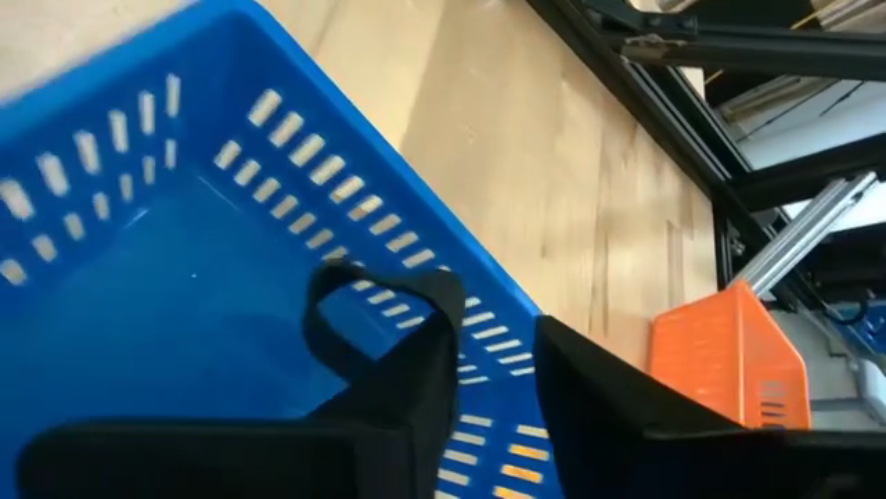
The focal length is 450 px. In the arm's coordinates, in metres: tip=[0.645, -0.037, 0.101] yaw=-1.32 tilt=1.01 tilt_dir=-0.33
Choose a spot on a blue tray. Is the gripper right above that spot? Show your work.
Blue tray: at (201, 173)
Where the gripper would land: (317, 380)
Error right in the picture ≈ -0.057 m
Error up in the picture ≈ 0.072 m
Picture right, in the arm's axes = (cos(yaw), sin(yaw)) = (cos(-1.32), sin(-1.32)) = (0.248, -0.969)
Picture up, in the arm's axes = (-sin(yaw), cos(yaw)) = (0.969, 0.248)
Move = error right × picture right + error up × picture up = -0.057 × (0.248, -0.969) + 0.072 × (0.969, 0.248) = (0.056, 0.073) m
Goal = tip + move = (0.645, -0.037) + (0.056, 0.073) = (0.701, 0.036) m
Length of the move = √(0.056² + 0.073²) = 0.092 m
Lined up (within 0.02 m)? 0.092 ≥ 0.02, so no
